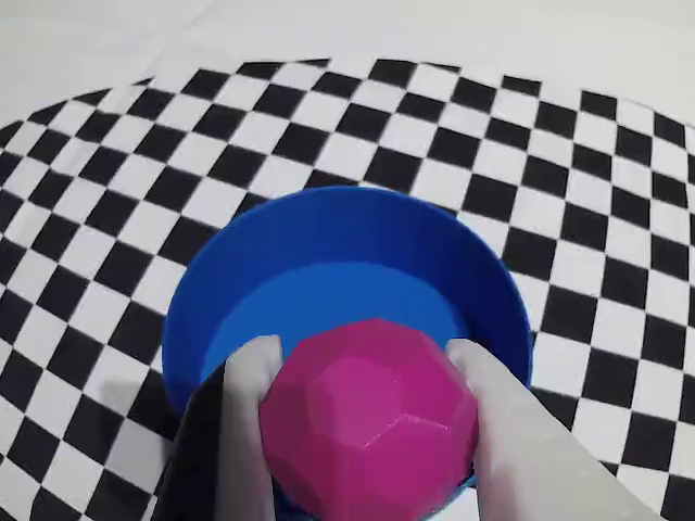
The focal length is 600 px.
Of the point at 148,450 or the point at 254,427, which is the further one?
the point at 148,450

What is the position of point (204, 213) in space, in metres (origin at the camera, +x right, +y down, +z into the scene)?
(-0.073, -0.017, 0.223)

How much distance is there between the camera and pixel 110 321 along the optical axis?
0.641 feet

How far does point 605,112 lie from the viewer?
0.879 feet

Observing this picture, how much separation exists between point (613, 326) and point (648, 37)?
20.6 centimetres

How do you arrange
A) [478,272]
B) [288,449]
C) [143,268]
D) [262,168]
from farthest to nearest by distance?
[262,168] > [143,268] > [478,272] > [288,449]

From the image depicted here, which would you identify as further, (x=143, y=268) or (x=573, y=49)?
(x=573, y=49)

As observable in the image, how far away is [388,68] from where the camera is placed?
0.901 ft

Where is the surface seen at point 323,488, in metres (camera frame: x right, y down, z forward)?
(-0.010, 0.034, 0.081)

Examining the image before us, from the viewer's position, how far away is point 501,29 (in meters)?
0.299

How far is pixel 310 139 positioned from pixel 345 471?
0.612ft

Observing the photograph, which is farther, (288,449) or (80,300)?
(80,300)

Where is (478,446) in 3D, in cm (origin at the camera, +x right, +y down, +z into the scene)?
(1.4, 3.1, 9.2)

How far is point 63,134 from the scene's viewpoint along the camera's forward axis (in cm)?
24.6

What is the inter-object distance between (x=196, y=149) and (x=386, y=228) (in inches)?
3.94

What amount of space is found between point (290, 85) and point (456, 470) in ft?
0.714

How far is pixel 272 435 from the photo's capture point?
0.089 metres

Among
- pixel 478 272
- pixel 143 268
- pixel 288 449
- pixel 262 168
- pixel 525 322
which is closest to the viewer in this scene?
pixel 288 449

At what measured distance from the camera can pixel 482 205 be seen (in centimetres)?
23.2

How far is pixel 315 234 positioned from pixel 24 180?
0.155 m

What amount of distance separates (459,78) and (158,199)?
15.0 centimetres

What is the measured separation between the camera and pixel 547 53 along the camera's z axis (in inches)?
11.42

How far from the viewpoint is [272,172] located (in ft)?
0.774
